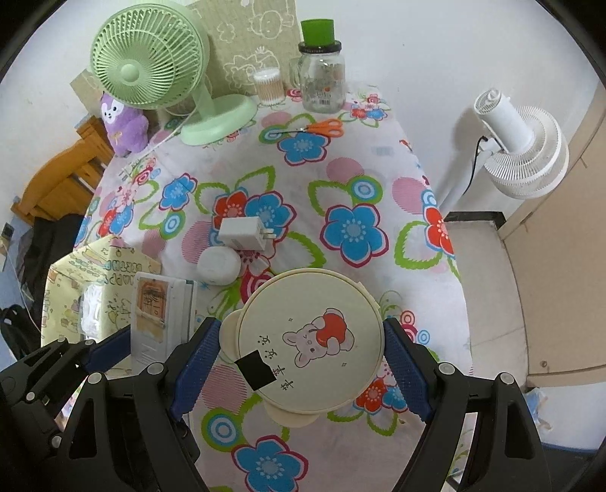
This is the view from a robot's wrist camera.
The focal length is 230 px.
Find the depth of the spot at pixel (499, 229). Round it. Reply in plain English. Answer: In camera coordinates, the spot at pixel (499, 229) has a depth of 0.96 metres.
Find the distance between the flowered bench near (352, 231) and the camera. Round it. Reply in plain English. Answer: The flowered bench near (352, 231) lies at roughly 0.27 metres from the camera.
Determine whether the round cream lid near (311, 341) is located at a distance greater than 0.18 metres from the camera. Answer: No
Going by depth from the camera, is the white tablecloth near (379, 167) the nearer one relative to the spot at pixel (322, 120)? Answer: Yes
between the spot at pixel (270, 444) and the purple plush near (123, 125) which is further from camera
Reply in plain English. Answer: Of the spot at pixel (270, 444) and the purple plush near (123, 125), the one sitting further away is the purple plush near (123, 125).
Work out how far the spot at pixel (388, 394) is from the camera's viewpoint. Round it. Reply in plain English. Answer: The distance between the lens and the spot at pixel (388, 394) is 0.20 metres.
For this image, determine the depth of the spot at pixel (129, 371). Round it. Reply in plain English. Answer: The camera's distance to the spot at pixel (129, 371) comes out to 0.18 metres.
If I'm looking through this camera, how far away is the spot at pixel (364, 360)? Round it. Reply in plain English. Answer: Along the camera's viewing axis, the spot at pixel (364, 360) is 0.10 metres out.
